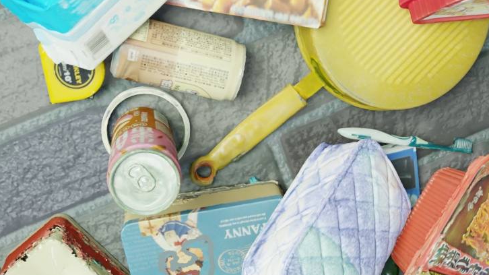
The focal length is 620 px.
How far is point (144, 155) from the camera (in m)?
0.507
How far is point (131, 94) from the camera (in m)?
0.604
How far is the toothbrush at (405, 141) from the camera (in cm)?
64.2
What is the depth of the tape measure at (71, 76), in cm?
57.0
